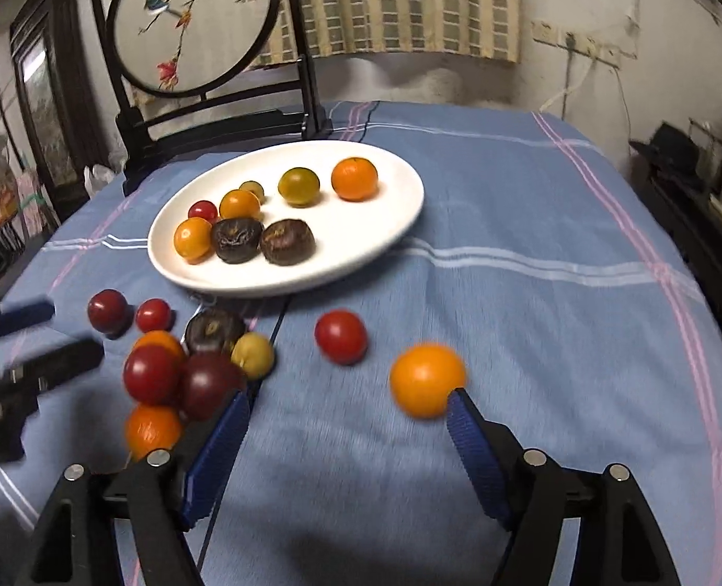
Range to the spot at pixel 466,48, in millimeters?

The spot at pixel 466,48 lies at roughly 670 mm from the camera.

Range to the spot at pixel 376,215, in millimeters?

The spot at pixel 376,215 lies at roughly 284 mm from the camera.

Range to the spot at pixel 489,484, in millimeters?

The spot at pixel 489,484 lies at roughly 73 mm from the camera.

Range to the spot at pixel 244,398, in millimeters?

The spot at pixel 244,398 lies at roughly 107 mm from the camera.

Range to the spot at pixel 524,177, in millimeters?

The spot at pixel 524,177 lies at roughly 331 mm from the camera.

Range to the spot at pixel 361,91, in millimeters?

The spot at pixel 361,91 lies at roughly 959 mm from the camera.

